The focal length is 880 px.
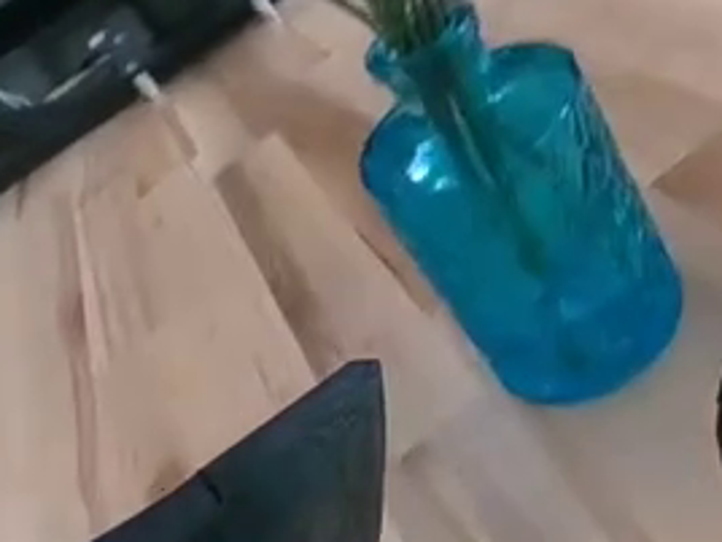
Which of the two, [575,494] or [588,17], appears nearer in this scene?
[575,494]

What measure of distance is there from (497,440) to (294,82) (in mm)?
349

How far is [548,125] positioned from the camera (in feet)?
0.663

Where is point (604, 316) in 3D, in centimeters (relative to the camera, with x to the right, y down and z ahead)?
(6.5, 1.2, 22.6)

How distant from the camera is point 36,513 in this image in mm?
356

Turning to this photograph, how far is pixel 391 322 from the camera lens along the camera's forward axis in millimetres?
320

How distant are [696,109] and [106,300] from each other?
30.3cm

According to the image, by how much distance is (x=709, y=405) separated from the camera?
0.220 metres

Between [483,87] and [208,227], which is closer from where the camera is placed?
[483,87]

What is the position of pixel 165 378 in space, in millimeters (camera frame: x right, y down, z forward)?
(-79, 44, 377)

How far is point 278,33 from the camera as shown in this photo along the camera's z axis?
0.636m

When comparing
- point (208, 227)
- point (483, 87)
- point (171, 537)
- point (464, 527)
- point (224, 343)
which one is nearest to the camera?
point (171, 537)

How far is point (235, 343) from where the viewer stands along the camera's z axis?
14.43 inches

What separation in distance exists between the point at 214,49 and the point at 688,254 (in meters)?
0.505

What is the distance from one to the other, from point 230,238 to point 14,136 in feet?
1.111

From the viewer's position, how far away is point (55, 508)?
35.2cm

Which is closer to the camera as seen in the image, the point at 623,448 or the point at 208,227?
the point at 623,448

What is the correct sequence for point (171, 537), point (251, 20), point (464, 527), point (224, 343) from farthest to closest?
point (251, 20), point (224, 343), point (464, 527), point (171, 537)

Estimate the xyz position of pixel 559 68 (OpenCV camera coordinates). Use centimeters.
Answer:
(4.9, -5.0, 20.9)

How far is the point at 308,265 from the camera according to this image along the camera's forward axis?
1.250 ft

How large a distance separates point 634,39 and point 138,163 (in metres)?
0.345

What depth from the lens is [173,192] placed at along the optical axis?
1.709 ft

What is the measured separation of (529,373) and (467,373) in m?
0.040
